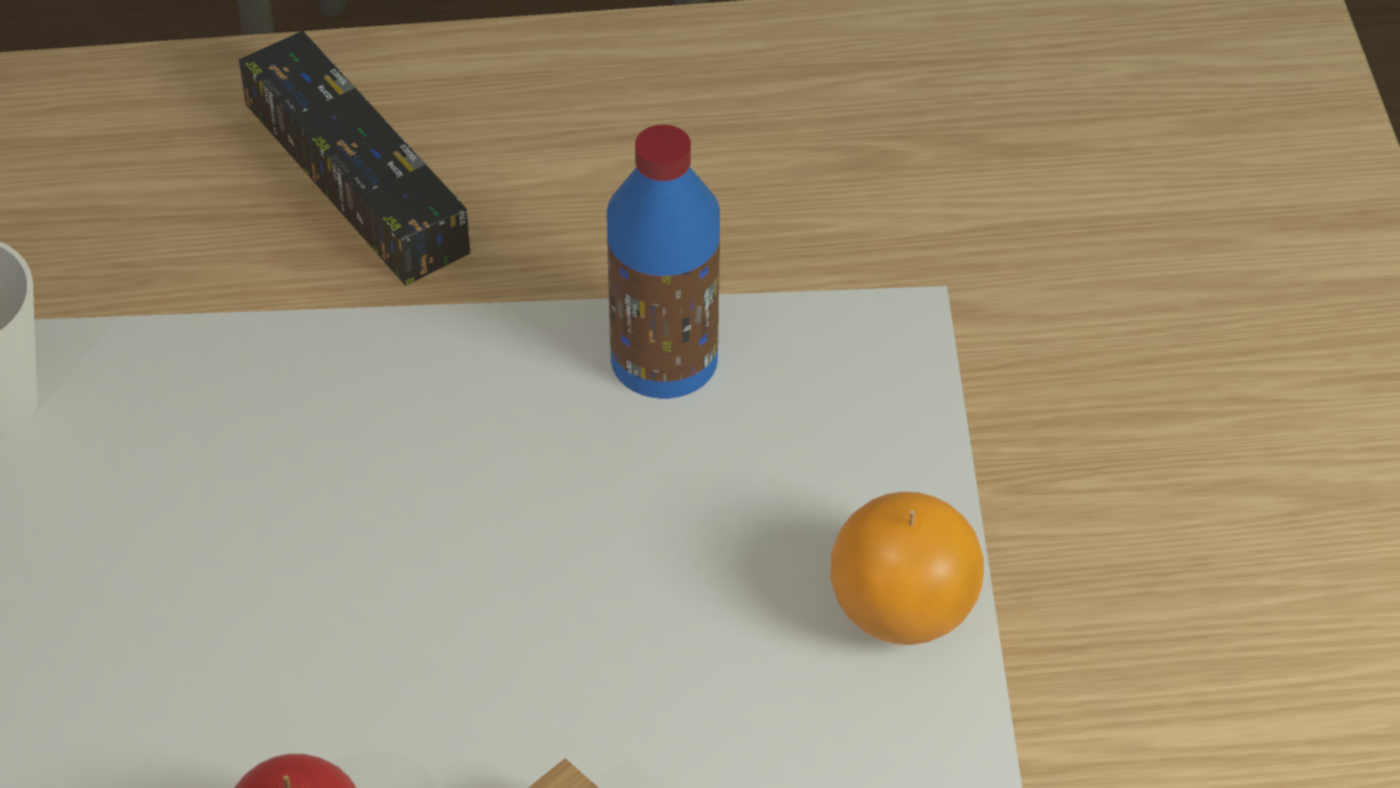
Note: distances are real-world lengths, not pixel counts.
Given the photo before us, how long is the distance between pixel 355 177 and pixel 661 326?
0.230 metres

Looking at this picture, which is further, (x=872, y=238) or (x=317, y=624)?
(x=872, y=238)

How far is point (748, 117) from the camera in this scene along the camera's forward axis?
1804 mm

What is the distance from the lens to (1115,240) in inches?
68.38

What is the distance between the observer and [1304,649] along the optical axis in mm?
1541

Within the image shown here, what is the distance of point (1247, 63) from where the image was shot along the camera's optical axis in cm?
183.9

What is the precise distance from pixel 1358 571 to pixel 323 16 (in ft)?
5.585

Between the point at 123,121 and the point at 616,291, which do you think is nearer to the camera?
the point at 616,291

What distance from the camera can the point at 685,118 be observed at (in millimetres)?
1803

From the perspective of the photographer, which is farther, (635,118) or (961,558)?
(635,118)

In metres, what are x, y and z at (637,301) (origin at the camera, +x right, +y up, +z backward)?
(-0.034, 0.051, -1.595)

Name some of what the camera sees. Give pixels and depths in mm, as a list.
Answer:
- box (355,158): 1722 mm

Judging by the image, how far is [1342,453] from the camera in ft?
5.347

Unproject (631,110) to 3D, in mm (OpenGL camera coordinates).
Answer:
(-43, 177, -1808)

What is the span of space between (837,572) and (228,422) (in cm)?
37.0

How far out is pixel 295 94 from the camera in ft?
5.766

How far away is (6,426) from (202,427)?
10.8 cm

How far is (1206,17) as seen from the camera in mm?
1867
